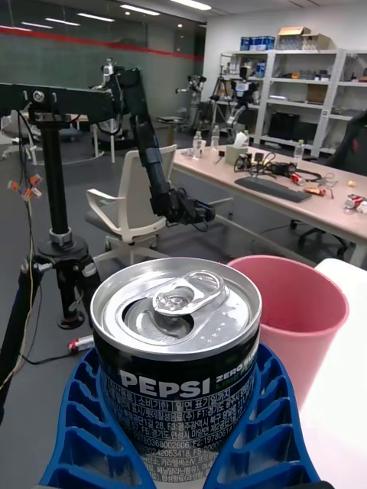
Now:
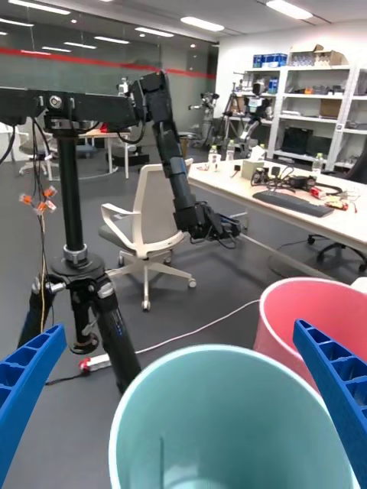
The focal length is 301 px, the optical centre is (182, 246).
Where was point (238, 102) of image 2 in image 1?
[226, 86]
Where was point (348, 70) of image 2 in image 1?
[334, 55]
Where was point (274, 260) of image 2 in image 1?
[257, 244]
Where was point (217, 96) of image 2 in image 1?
[204, 79]
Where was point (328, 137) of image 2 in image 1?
[314, 123]
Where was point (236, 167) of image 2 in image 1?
[220, 153]
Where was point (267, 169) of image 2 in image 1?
[250, 155]
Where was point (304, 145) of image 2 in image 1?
[291, 130]
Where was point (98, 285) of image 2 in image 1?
[82, 265]
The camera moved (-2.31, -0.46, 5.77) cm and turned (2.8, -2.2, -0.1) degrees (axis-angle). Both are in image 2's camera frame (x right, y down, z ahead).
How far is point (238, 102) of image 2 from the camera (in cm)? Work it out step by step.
Same point in image 1: (226, 86)
Lens distortion: small
Corrected for the turn = (226, 86) rotated by (-2.8, 2.2, 0.1) degrees = (237, 104)
Disparity in y = 104 − 102 = 2 px, too small to triangulate
Estimated depth ≈ 666.3 cm
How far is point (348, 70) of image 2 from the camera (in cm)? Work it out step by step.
Same point in image 1: (334, 55)
Lens distortion: small
Corrected for the turn = (334, 55) rotated by (-2.8, 2.2, 0.1) degrees = (344, 72)
Disparity in x = 344 − 348 = -4 px, too small to triangulate
Estimated depth ≈ 582.8 cm
